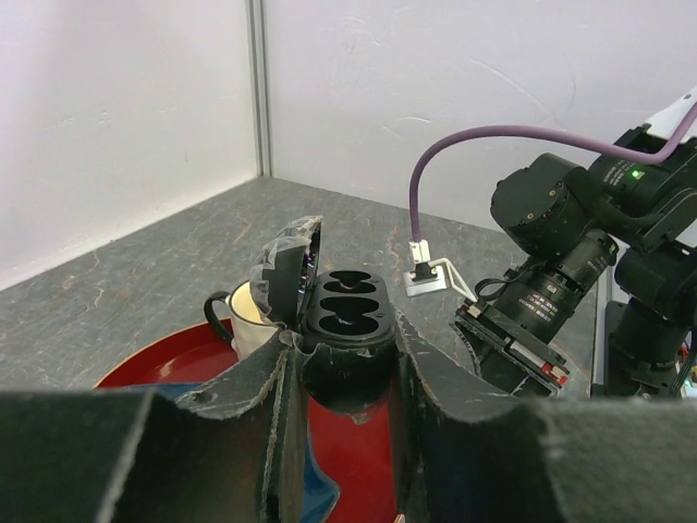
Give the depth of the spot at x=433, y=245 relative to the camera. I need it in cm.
The distance from the camera to the spot at x=433, y=245 is 71.7 centimetres.
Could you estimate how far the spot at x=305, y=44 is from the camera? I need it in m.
The z-distance from the camera to the spot at x=305, y=44 is 0.839 metres.
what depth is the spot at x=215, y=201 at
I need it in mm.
From the lens, the spot at x=215, y=201 is about 839 millimetres away.
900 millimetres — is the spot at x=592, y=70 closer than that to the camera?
yes
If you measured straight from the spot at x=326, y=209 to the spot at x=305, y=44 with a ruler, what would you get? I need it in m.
From the spot at x=326, y=209 to the spot at x=305, y=44 it is 0.333 metres.
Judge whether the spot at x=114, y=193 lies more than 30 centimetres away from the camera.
yes
